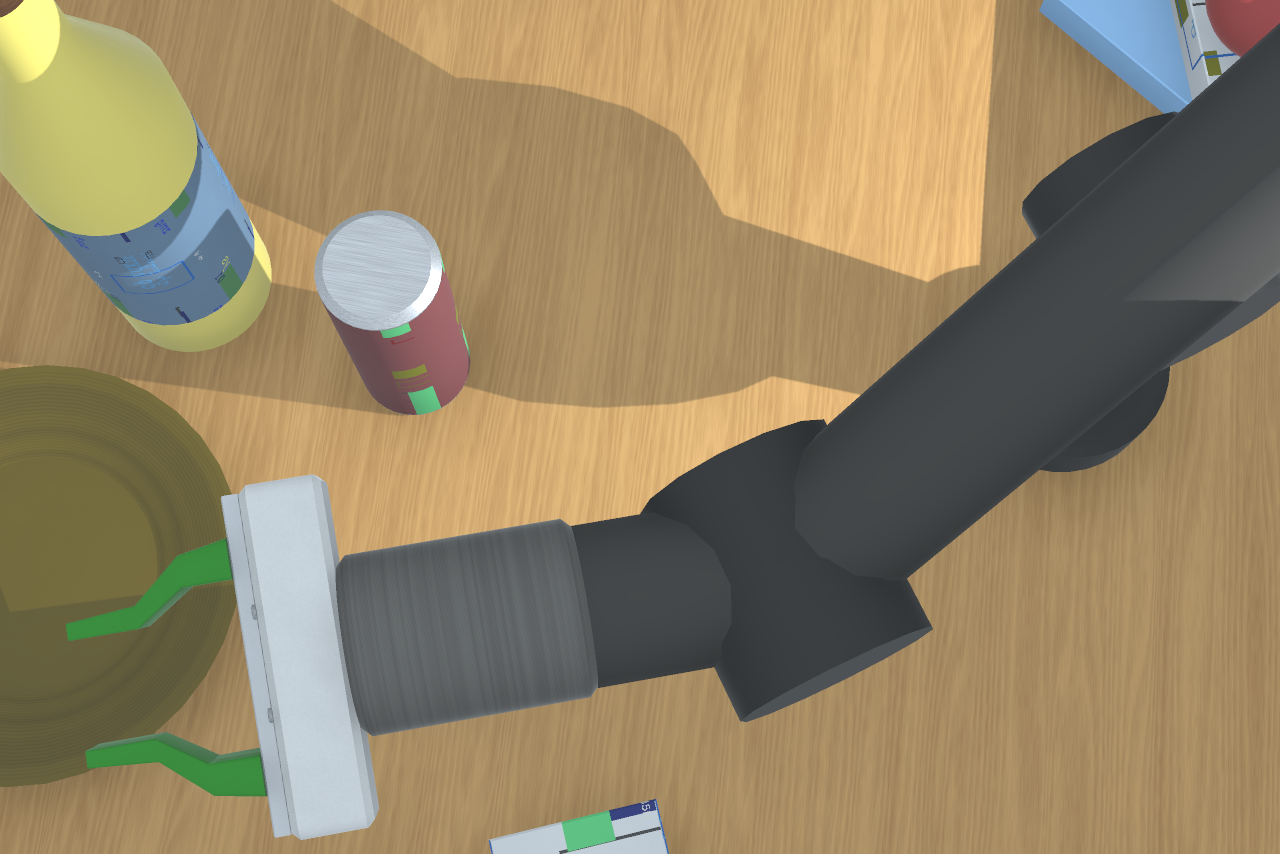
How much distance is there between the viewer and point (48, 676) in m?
0.80

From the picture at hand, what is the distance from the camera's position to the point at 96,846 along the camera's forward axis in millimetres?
785

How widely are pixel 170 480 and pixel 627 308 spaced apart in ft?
0.77

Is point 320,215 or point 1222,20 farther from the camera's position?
point 320,215

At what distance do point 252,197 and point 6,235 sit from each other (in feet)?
0.40

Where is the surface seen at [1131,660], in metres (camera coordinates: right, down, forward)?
(0.228, 0.108, 0.808)

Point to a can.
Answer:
(394, 310)

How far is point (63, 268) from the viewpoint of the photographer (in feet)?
2.82

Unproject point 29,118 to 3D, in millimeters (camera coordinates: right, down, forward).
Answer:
(-224, -113, 638)

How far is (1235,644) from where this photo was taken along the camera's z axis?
2.658ft

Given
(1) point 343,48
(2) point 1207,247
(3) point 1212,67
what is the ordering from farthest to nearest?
(1) point 343,48 → (3) point 1212,67 → (2) point 1207,247

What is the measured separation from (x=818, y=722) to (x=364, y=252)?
0.974 feet

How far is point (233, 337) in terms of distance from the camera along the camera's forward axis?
0.85 metres

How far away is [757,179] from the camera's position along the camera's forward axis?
87.4 centimetres

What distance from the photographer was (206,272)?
0.78 metres

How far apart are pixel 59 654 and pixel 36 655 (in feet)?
0.04

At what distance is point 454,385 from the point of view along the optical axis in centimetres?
82.4

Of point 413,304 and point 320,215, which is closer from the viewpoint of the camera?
point 413,304
